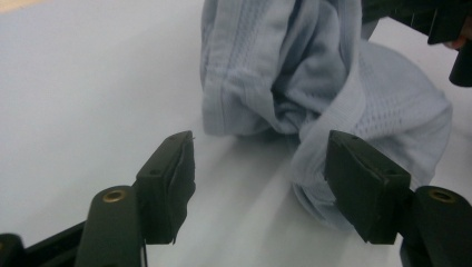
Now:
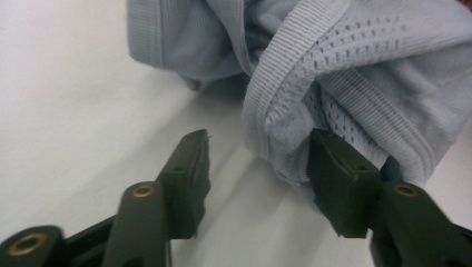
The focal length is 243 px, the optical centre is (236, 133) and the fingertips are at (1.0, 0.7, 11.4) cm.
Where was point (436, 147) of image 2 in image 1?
[422, 179]
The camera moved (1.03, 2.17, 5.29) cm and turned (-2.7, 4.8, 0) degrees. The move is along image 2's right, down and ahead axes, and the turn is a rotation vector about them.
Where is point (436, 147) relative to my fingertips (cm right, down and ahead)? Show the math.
Same point in image 1: (422, 179)
Lens distortion: small
Corrected for the turn = (422, 179) rotated by (2.7, -4.8, 0) degrees = (390, 165)
Disparity in x = 390 − 436 = -46 px
Pixels from centre = 390 − 236 = 154 px
Depth = (focal length × move right − pixels from centre × move ahead) ÷ disparity = (243 × 1.03 − 154 × 5.29) ÷ (-46) = (250.29 − 814.66) ÷ (-46) = -564.37 ÷ (-46) = 12.3 cm
Right of the camera ≈ 10.3 cm
Down from the camera ≈ 0.7 cm
Offset = (right, down, depth) − fingertips = (10.3, 0.7, 12.3) − (1.0, 0.7, 11.4) = (9.3, 0.0, 0.9) cm
Would closing now pinch that exact spot? no
